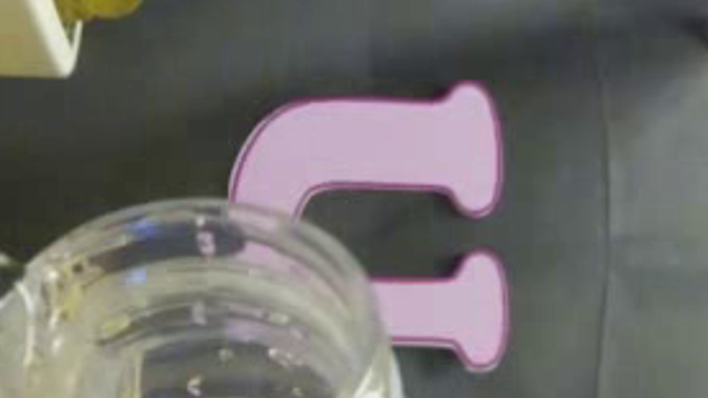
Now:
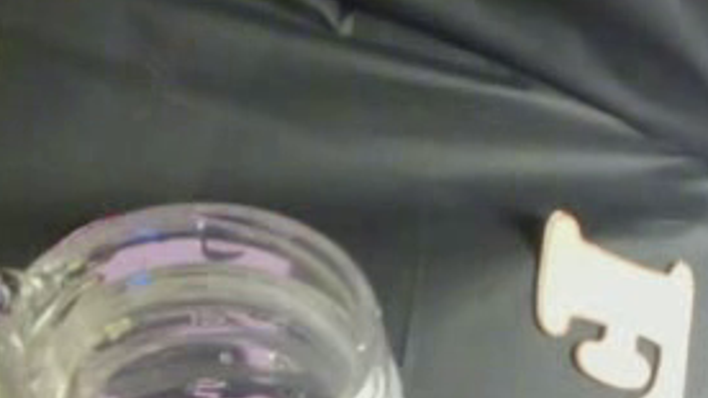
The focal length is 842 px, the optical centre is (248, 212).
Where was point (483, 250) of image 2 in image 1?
[662, 59]
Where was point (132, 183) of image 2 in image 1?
[302, 63]
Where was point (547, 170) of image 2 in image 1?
out of view
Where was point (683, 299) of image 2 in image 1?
out of view
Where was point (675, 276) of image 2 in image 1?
out of view
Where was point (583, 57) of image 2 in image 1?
out of view
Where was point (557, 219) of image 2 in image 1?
out of view
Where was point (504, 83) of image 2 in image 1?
out of view
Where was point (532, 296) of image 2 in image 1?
out of view
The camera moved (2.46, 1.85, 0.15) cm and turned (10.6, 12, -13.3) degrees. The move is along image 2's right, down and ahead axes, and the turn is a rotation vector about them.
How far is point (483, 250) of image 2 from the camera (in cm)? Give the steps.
Match in image 1: (662, 59)
Lens distortion: too large to triangulate
Depth by eye ~ 101.5 cm
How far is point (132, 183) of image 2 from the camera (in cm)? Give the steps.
Match in image 1: (302, 63)
Lens distortion: too large to triangulate
Depth by eye ~ 90.2 cm
